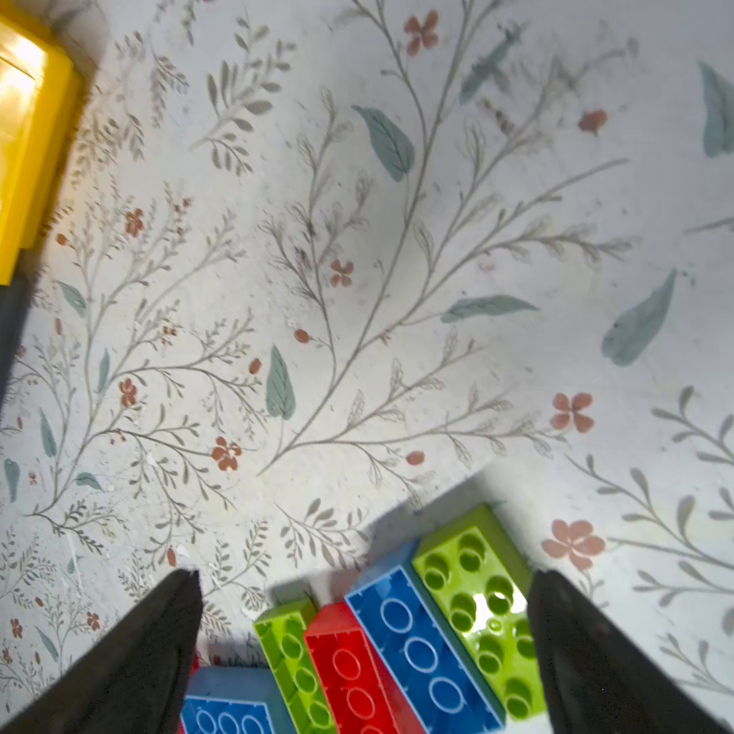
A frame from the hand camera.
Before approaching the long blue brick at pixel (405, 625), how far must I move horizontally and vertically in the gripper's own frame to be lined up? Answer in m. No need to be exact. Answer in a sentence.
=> To line the gripper up with the long blue brick at pixel (405, 625) in its own frame, it should move 0.01 meters to the right and 0.07 meters down.
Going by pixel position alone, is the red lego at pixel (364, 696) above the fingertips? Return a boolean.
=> False.
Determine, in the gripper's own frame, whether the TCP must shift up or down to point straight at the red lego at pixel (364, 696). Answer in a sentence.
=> For pointing at the red lego at pixel (364, 696), the required vertical shift in the tool frame is down.
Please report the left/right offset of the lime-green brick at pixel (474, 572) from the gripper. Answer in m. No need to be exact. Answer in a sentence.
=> Centering the tool tip on the lime-green brick at pixel (474, 572) calls for a sideways translation of 0.04 meters to the right.
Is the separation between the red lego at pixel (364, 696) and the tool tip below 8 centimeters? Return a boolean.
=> False
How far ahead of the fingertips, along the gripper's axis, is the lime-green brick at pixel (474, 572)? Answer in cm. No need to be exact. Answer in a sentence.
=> Moving straight along its axis, the tool tip reaches the level of the lime-green brick at pixel (474, 572) after 4 centimeters.
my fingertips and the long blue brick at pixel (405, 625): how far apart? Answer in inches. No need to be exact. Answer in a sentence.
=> Measured from the fingertips, the long blue brick at pixel (405, 625) is 3 inches away.
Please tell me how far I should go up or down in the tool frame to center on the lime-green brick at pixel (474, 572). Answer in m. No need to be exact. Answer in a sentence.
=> The gripper's vertical error to the lime-green brick at pixel (474, 572), expressed in its own frame, is 0.04 meters down.
